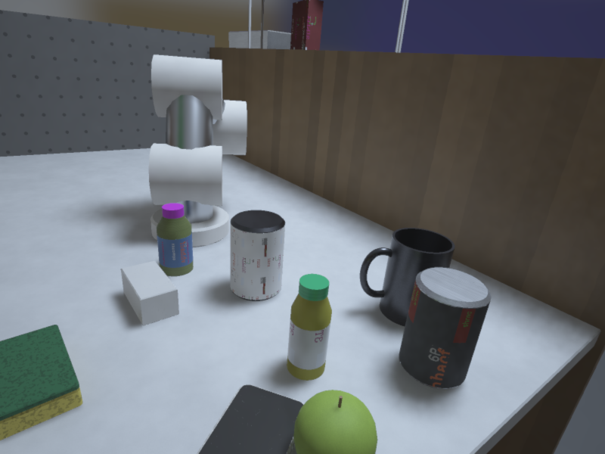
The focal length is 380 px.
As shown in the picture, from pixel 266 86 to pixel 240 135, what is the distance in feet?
1.356

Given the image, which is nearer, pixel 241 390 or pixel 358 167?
pixel 241 390

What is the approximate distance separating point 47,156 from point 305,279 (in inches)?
43.39

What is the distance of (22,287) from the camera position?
0.511m

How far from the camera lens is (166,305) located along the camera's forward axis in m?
0.465

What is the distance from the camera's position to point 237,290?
1.701 feet

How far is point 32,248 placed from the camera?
610 millimetres

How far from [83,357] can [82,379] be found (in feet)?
0.108

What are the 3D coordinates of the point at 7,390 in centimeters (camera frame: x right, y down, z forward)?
(-25.5, 14.2, 32.6)

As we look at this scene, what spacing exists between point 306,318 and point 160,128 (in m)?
1.156

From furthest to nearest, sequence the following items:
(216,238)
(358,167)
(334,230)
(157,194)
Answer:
1. (358,167)
2. (334,230)
3. (216,238)
4. (157,194)

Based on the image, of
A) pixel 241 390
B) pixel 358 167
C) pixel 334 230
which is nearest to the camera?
pixel 241 390

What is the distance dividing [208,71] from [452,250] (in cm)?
49.3

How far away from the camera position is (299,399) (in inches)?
14.69

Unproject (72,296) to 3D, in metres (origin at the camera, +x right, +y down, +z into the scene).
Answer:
(-0.306, 0.092, 0.501)

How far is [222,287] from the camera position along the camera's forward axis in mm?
548

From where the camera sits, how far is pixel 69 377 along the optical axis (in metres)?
0.344

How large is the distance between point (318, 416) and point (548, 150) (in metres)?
0.487

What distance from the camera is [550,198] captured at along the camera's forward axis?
54.2 centimetres

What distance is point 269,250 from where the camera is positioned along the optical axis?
493mm

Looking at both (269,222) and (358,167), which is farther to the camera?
(358,167)

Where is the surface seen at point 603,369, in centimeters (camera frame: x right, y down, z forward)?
(126.7, 60.1, 158.7)
